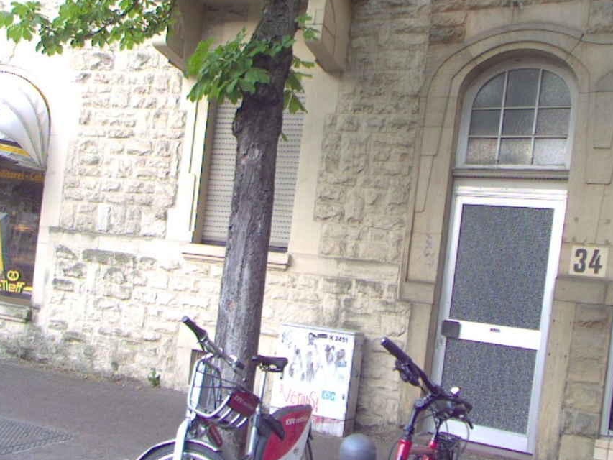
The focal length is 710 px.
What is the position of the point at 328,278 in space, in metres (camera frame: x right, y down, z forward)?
(0.22, 0.49, 7.34)

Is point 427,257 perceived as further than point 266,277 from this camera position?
Yes

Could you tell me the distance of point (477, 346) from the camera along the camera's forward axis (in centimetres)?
688

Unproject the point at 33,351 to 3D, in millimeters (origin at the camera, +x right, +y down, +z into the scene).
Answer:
(-3377, 1431, 8549)

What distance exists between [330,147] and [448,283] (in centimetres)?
183

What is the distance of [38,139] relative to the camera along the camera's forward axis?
8.71 meters

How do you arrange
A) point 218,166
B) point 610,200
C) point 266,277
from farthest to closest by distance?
point 218,166, point 610,200, point 266,277

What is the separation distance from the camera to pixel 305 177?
751 cm

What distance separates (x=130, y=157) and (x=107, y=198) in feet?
1.80

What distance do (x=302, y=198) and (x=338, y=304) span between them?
1127 mm

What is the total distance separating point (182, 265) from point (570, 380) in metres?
4.24

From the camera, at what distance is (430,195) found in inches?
278

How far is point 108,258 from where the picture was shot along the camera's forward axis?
8.37 metres

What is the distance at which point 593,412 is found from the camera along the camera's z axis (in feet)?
20.0

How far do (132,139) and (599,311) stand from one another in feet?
17.9

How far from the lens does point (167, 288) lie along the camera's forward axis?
8041 mm

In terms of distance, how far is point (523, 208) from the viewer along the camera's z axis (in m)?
6.83

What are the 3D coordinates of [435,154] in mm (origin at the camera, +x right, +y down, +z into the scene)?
(1257, -695, 7085)

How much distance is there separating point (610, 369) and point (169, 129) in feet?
17.3

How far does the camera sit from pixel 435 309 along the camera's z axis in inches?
272

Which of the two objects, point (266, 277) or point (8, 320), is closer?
point (266, 277)

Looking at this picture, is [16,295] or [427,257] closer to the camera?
[427,257]

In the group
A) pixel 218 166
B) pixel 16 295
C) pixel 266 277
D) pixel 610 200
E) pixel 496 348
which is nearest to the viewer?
pixel 266 277
